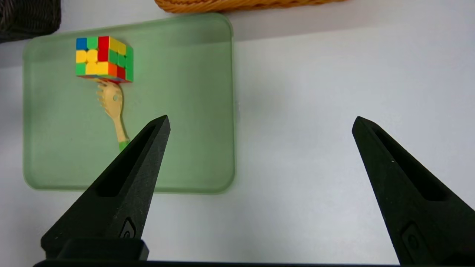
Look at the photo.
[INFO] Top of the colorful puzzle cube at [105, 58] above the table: 5.8 centimeters
